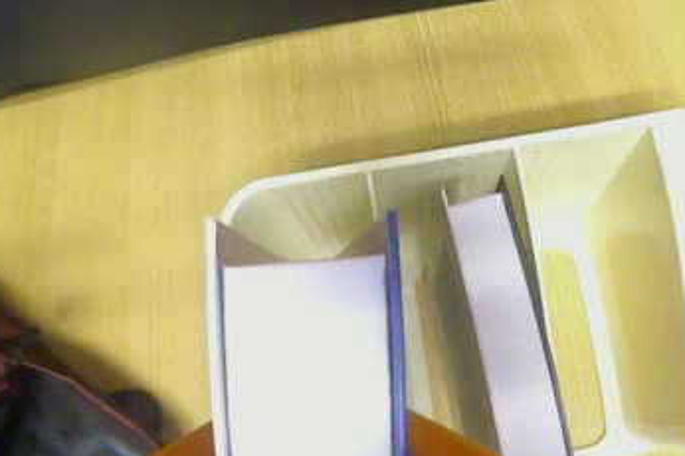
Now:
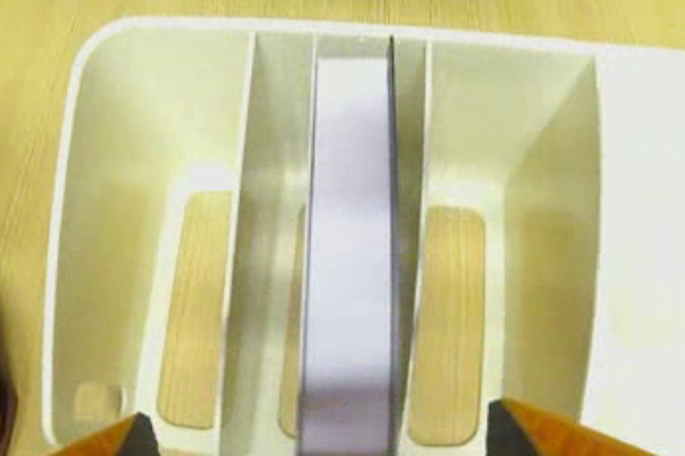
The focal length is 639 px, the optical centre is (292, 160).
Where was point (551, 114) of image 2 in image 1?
[619, 164]
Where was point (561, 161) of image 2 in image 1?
[633, 195]
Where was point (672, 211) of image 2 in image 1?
out of view
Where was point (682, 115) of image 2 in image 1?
out of view
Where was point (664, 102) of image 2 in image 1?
out of view
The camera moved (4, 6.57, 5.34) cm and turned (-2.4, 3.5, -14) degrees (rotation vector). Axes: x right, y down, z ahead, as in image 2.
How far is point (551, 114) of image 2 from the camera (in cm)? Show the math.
Match in image 1: (619, 164)
Lens distortion: too large to triangulate
Depth ≈ 33.1 cm
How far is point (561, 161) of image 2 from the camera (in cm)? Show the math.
Match in image 1: (633, 195)
Lens distortion: too large to triangulate
Depth ≈ 31.6 cm
